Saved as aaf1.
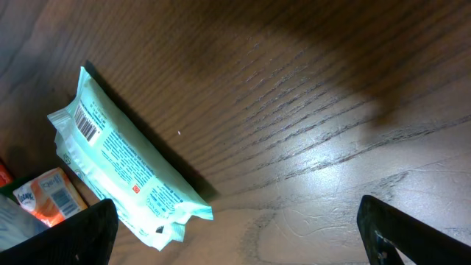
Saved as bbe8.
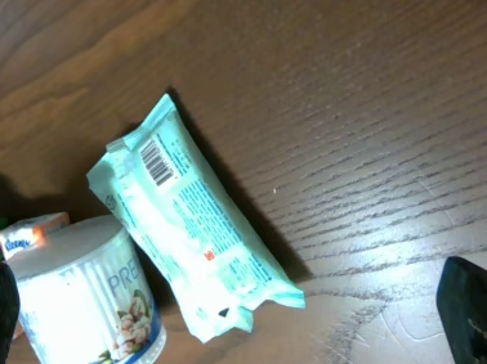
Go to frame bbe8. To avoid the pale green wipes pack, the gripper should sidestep right.
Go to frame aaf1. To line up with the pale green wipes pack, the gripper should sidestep left.
